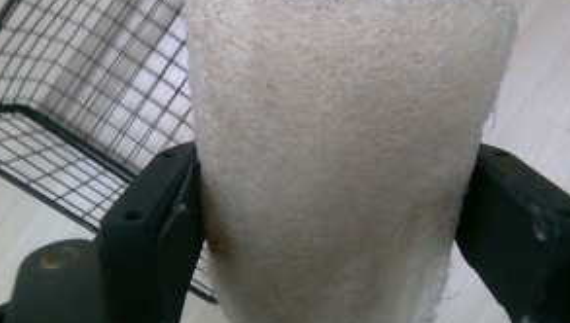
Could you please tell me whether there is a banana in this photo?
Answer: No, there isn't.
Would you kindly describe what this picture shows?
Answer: A black gripper holds a cream-coloured, rough-textured item that looks like a loofah sponge, with a black wire mesh basket on a pale surface behind it.
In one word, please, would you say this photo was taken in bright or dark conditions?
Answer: Bright
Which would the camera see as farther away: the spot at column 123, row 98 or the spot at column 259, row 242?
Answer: the spot at column 123, row 98
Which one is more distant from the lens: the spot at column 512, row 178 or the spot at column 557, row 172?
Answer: the spot at column 557, row 172
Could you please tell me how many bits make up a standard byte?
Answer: Eight bits
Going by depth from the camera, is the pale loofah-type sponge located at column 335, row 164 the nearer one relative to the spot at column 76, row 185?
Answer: yep
